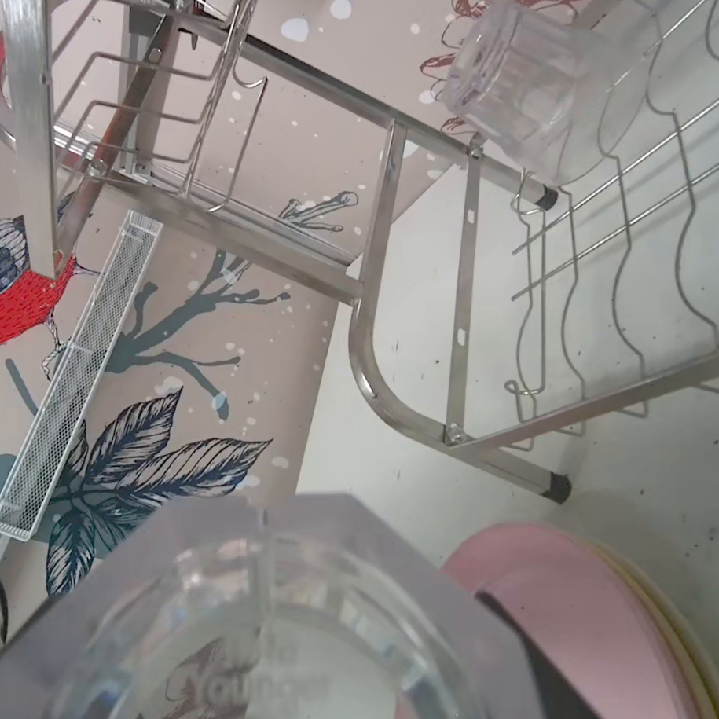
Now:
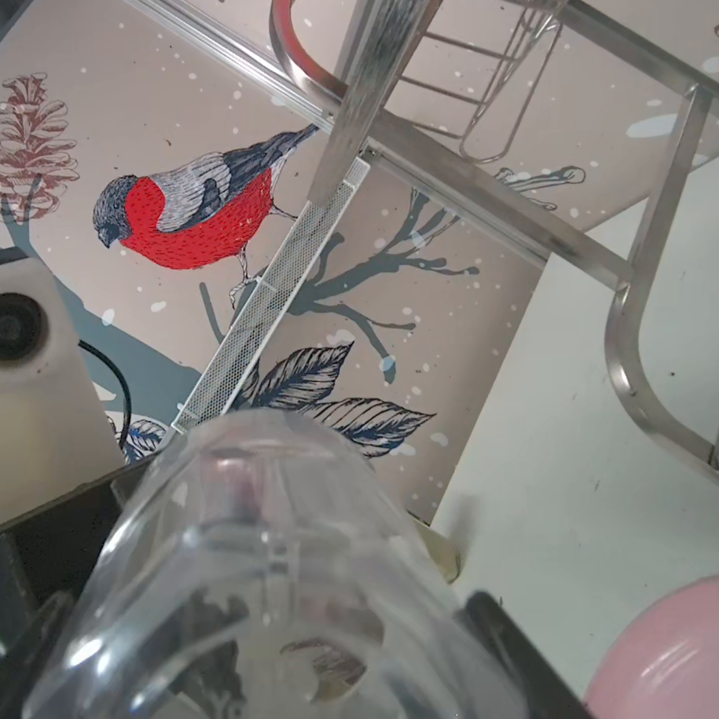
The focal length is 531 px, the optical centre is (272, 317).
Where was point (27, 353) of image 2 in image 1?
moved
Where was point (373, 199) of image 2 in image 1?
[178, 245]
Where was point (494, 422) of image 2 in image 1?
[321, 435]
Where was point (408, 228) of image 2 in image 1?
[218, 266]
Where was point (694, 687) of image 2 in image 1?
hidden
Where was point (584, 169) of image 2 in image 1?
[355, 192]
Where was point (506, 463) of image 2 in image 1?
[333, 472]
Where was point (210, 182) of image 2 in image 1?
[2, 251]
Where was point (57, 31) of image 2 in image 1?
out of view
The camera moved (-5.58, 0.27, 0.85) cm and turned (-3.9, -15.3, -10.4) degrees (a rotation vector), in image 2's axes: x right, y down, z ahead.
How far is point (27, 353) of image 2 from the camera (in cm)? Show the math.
In image 1: it moved, so can't triangulate
Depth by eye ≈ 16.8 cm
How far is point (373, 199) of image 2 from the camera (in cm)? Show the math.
In image 1: (178, 245)
Lens distortion: small, but non-square pixels can throw off triangulation
Depth by eye ≈ 88.8 cm
